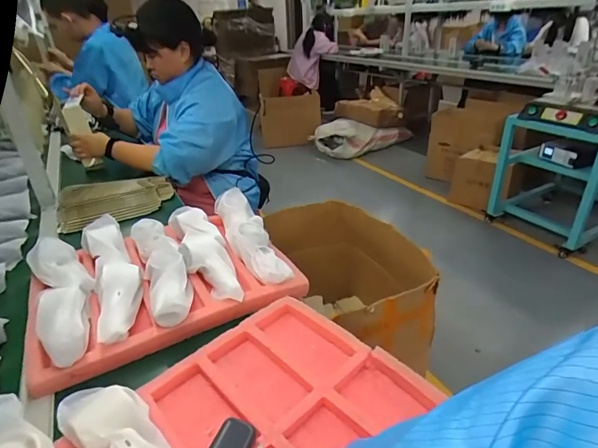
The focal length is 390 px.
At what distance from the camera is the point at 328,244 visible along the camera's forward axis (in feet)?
4.717

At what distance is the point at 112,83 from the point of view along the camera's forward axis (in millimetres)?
1694

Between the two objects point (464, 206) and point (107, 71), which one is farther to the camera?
point (464, 206)

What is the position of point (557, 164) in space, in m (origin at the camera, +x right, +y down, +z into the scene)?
(1.229, -0.285, 1.830)

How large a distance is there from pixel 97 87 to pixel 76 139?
2.297 ft

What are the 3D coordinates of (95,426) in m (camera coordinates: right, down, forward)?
(-0.209, 0.207, 0.394)

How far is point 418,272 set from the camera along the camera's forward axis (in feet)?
4.151

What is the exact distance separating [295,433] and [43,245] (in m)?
0.546

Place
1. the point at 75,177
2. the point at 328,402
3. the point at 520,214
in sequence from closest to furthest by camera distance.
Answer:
1. the point at 328,402
2. the point at 75,177
3. the point at 520,214

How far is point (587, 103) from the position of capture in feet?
5.446

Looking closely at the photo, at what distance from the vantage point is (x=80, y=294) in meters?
0.582

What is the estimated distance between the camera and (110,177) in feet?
3.824

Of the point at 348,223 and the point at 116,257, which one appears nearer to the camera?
the point at 116,257

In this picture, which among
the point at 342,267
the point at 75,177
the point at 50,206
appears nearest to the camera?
the point at 50,206

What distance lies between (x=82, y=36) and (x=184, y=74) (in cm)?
88.7

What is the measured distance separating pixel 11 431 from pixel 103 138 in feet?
3.001

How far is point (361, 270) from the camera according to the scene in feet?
4.795

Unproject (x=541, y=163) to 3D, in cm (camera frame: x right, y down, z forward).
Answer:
(120.3, -30.0, 191.4)

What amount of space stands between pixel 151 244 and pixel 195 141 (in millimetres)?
493

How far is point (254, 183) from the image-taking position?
137.9 centimetres

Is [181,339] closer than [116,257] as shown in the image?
Yes

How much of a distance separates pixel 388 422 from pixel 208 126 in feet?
3.066

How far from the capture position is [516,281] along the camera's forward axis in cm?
181.4
